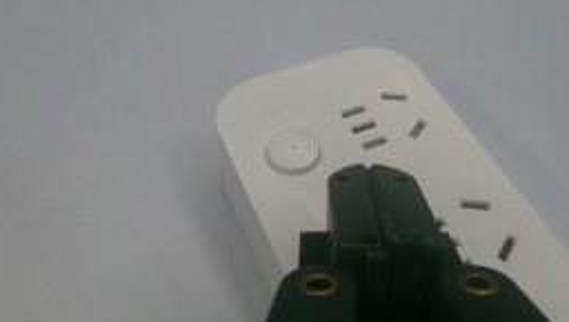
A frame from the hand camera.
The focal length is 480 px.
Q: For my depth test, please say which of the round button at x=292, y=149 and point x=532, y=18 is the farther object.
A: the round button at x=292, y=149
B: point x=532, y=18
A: B
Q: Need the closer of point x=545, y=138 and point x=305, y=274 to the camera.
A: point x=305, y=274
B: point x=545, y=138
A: A
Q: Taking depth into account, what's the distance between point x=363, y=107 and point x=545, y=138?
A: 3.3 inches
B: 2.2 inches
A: A
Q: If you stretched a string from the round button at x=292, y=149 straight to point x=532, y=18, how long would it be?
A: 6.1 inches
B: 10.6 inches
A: A
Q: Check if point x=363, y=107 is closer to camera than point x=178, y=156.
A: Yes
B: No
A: A
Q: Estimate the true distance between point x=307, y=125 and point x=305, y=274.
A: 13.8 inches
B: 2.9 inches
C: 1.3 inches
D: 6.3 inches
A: B
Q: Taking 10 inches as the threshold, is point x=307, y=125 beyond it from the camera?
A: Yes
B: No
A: B
